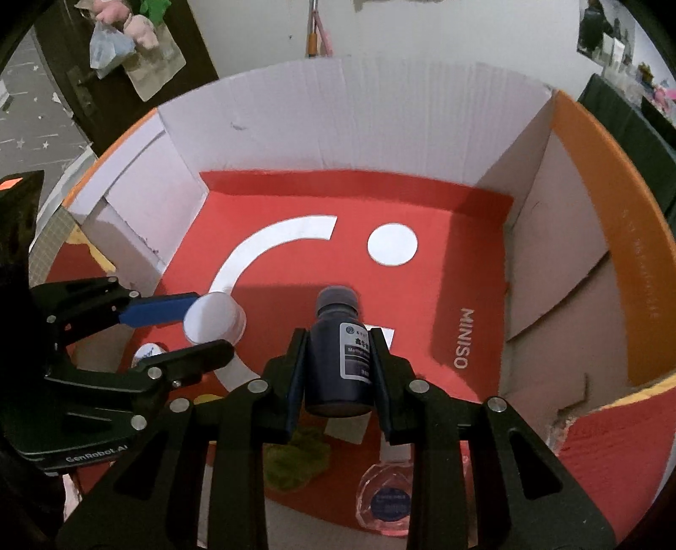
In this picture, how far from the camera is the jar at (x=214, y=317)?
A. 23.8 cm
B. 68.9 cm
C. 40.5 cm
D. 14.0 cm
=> D
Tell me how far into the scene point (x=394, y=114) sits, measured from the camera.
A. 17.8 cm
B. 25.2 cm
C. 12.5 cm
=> C
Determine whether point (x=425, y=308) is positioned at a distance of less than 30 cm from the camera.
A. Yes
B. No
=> A
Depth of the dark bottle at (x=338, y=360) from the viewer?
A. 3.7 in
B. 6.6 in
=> A
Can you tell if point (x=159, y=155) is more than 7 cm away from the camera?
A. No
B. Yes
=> B
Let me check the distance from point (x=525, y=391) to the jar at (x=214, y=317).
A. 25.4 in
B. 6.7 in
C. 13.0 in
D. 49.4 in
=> B
